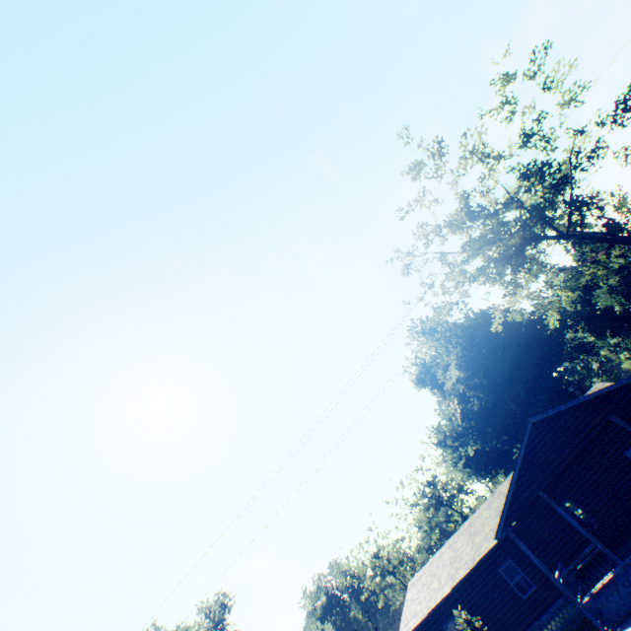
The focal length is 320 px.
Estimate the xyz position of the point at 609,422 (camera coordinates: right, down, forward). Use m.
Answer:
(16.50, 6.00, 17.69)

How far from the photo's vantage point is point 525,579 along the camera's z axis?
82.8ft

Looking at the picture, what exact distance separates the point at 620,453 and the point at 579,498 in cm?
346

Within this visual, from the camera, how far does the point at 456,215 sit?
725 inches

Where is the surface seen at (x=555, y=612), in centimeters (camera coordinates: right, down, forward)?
(1302, 1612, 1711)

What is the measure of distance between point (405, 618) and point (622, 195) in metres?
29.7

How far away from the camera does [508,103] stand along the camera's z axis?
18.4 meters

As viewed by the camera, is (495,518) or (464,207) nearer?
(464,207)

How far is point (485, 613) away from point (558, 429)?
12333 millimetres

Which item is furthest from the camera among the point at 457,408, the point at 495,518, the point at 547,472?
the point at 457,408

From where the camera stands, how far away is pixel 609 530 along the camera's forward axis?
669 inches

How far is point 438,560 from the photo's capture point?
23.8 metres

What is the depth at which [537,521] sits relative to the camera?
1881 cm

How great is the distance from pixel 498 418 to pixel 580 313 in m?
34.0

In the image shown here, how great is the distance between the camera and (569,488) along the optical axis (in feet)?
60.8

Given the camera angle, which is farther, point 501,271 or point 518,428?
point 518,428

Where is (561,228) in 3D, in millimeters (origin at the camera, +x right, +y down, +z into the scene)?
(18530, -6573, 23766)

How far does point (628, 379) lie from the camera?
14812mm

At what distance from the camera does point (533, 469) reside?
16.0 m

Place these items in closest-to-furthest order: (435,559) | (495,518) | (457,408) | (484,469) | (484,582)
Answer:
(484,582) < (495,518) < (435,559) < (457,408) < (484,469)

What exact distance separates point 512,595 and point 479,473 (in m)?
23.0

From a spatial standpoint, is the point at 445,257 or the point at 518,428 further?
the point at 518,428

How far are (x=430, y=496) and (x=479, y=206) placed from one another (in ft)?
192
